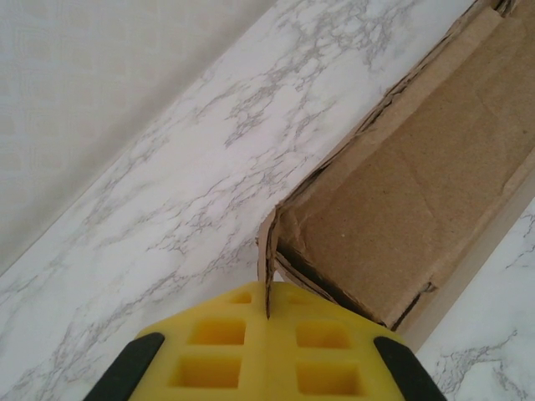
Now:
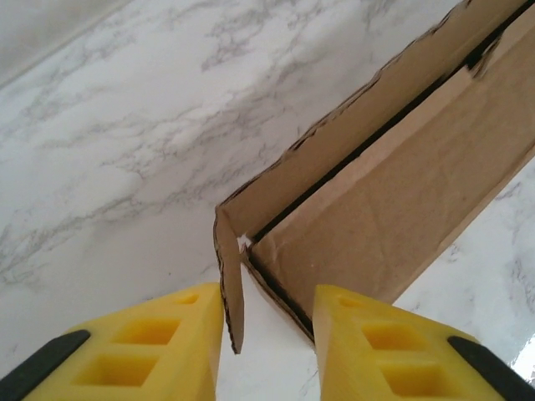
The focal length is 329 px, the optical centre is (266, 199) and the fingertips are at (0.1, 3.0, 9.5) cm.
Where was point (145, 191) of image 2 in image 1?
[186, 265]
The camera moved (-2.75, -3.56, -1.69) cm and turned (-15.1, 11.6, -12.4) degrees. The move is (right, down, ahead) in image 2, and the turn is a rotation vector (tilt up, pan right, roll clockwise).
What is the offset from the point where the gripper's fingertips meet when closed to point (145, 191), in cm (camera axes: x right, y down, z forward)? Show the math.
Same point in image 1: (186, 265)
Lens distortion: small
Corrected for the turn = (186, 265) rotated by (15.1, -11.6, 12.4) degrees = (108, 152)
Shift in y = 152 - 191 = -39 px
Pixels from centre = 152 - 199 = -47 px
Depth = (focal length · move down - pixels from centre · move ahead) / shift = (329 · (-3.56) - (-47) · (-1.69)) / (-39) = (-1171.24 - 79.43) / (-39) = -1250.67 / (-39) = 32.1 cm
Right of the camera = (x - centre x) · depth / focal length = (145 - 266) · 32.1 / 329 = -11.8 cm
Down from the camera = (y - centre y) · depth / focal length = (191 - 199) · 32.1 / 329 = -0.8 cm
From the fingertips = (right, down, depth) - fingertips = (-11.8, -0.8, 32.1) - (0.1, 3.0, 9.5) = (-11.9, -3.8, 22.6) cm
Would the fingertips close on that exact spot? no
